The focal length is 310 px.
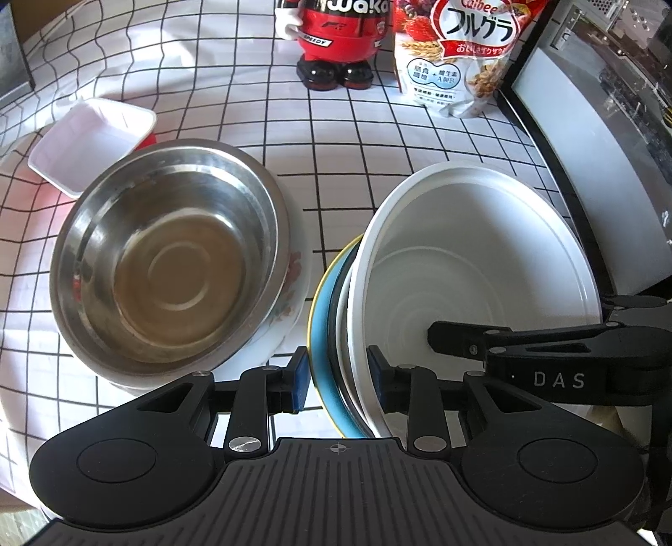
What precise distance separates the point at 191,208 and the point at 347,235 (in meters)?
0.129

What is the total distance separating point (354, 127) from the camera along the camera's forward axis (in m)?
0.305

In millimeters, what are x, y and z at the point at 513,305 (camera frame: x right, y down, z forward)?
(104, 17, 165)

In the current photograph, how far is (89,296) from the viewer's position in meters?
0.167

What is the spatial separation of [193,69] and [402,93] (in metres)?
0.257

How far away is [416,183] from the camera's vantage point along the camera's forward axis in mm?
118

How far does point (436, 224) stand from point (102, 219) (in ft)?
0.752

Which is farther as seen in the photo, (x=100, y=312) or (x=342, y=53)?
(x=342, y=53)

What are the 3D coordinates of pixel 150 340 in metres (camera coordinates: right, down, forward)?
(-0.132, 0.045, 0.191)

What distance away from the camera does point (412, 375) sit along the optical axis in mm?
98

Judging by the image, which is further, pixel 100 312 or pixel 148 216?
pixel 148 216

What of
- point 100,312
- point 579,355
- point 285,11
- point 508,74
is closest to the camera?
point 579,355

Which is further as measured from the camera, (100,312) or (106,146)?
(106,146)

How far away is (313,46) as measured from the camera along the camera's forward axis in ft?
0.869

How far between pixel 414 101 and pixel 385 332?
11.90 inches

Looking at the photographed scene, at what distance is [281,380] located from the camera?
0.318ft

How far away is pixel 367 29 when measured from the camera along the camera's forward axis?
242 millimetres

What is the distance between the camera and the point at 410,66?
279mm

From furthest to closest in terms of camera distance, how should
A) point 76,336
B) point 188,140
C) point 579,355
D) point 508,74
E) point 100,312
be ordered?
point 508,74
point 188,140
point 100,312
point 76,336
point 579,355

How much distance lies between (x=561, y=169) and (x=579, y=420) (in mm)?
344

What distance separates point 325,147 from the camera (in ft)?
0.949

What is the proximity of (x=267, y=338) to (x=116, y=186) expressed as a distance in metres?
0.162

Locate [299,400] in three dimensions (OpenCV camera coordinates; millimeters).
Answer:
(-13, 41, 99)
